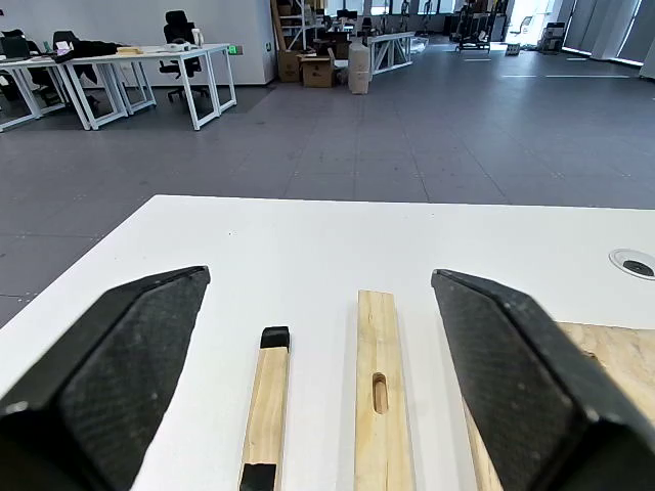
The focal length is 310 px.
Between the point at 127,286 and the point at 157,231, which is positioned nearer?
the point at 127,286

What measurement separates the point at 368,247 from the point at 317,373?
193 millimetres

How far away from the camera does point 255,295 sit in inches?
13.51

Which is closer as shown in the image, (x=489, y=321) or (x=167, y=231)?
(x=489, y=321)

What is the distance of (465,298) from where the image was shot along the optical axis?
0.256 ft

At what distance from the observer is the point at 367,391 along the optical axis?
9.23 inches

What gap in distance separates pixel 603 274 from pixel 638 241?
0.348ft

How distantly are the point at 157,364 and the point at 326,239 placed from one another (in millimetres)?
358

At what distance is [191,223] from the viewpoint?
46.0cm

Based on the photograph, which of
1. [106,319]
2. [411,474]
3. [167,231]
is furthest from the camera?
[167,231]

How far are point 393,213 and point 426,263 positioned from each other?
0.397 feet

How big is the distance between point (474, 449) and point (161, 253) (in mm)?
397

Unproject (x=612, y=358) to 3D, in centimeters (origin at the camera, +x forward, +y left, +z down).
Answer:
(24.1, -22.3, 7.6)

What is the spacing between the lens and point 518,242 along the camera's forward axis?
1.329ft

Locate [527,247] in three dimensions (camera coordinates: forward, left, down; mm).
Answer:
(399, -257, -19)

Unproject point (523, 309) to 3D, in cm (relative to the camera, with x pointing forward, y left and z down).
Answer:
(6.4, -4.0, 1.0)

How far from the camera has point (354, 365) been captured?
0.895ft

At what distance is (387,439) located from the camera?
209 mm

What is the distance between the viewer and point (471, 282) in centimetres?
7.7

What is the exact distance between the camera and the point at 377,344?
0.267m

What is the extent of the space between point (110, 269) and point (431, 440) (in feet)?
1.297

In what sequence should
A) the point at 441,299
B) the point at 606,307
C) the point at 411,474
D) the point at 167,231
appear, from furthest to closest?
the point at 167,231 → the point at 606,307 → the point at 411,474 → the point at 441,299

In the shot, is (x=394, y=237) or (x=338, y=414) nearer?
(x=338, y=414)
